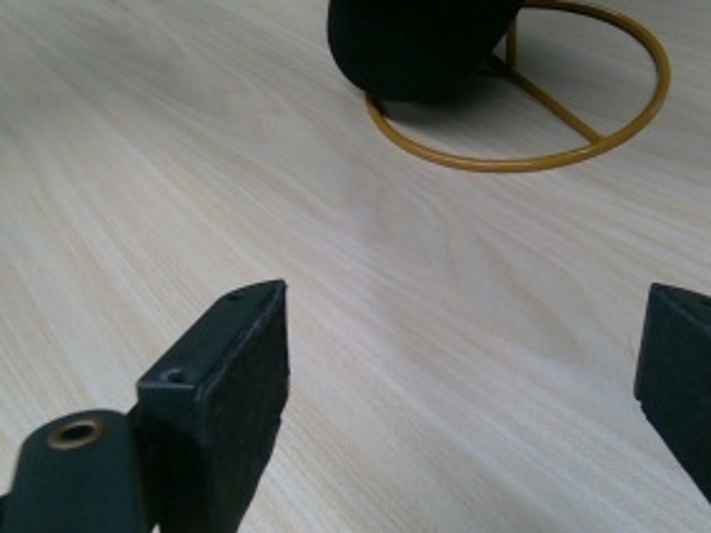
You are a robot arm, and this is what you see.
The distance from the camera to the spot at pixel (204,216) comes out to 26.8 cm.
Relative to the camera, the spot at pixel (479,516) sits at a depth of 15.6 cm.
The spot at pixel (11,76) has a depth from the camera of 40.4 cm.
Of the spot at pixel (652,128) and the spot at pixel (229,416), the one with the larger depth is the spot at pixel (652,128).
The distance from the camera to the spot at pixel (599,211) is 21.9 cm.
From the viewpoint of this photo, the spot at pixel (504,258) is 21.4 cm away.
